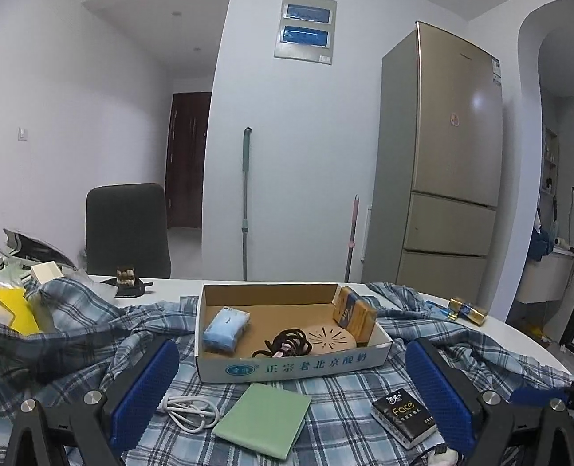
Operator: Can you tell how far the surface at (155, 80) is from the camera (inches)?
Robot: 117.1 in
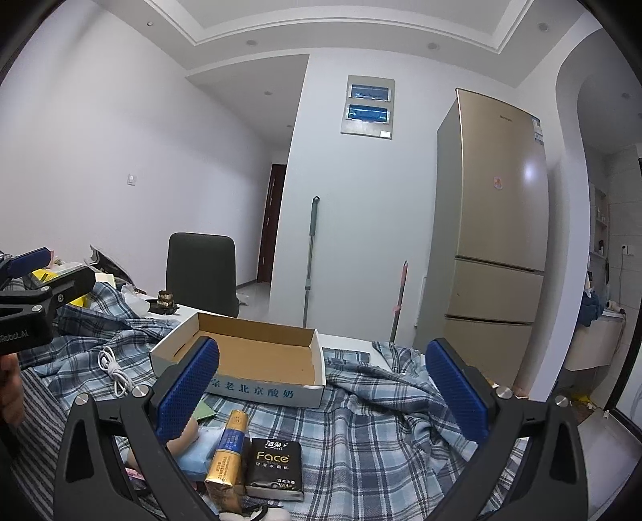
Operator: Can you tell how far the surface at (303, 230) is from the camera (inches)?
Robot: 59.8 in
